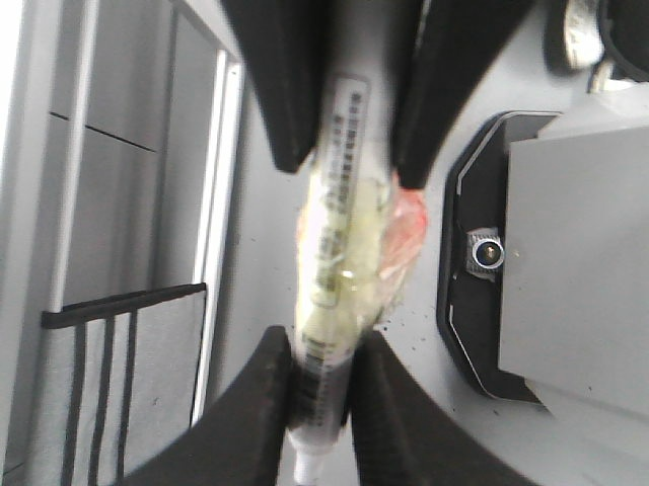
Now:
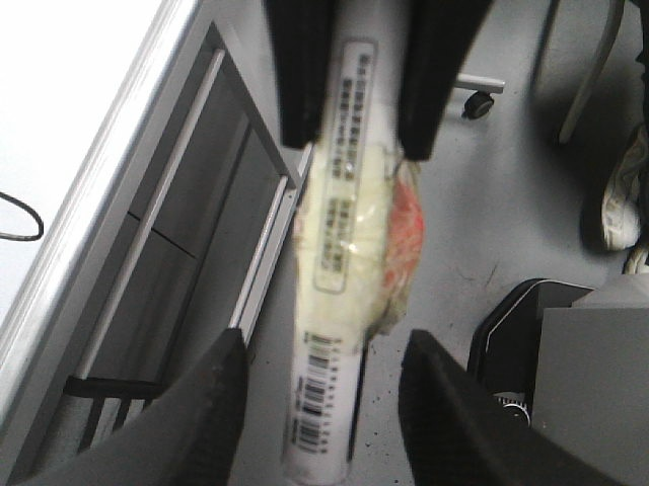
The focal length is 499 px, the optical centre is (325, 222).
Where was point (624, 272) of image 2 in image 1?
[589, 91]
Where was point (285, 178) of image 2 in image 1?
[223, 53]
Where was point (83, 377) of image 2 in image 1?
[57, 308]
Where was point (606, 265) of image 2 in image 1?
[572, 86]
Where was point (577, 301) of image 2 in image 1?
[543, 129]
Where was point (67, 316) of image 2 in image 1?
[12, 264]
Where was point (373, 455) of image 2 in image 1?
hidden
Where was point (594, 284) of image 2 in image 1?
[560, 108]
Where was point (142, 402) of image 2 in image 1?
[127, 315]
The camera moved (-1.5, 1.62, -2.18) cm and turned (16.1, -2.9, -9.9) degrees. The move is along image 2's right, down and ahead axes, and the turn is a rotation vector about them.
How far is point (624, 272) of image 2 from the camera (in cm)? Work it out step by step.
In image 1: (589, 91)
Lens distortion: small
Corrected for the turn = (589, 91) rotated by (-16.1, 2.9, 9.9) degrees = (623, 281)
Parallax in y = 281 - 272 = 9 px, too small to triangulate
Depth by eye ≈ 99.6 cm
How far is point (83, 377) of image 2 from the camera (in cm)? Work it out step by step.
In image 1: (57, 308)
Lens distortion: small
Corrected for the turn = (57, 308) rotated by (-16.1, 2.9, 9.9) degrees = (46, 408)
Parallax in x = 46 - 83 = -37 px
Pixels from centre = 46 - 325 = -279 px
Depth = (focal length * move right - pixels from centre * move ahead) / parallax = (499 * (-1.5) - (-279) * (-2.18)) / (-37) = (-748.5 - 608.22) / (-37) = -1356.72 / (-37) = 36.7 cm
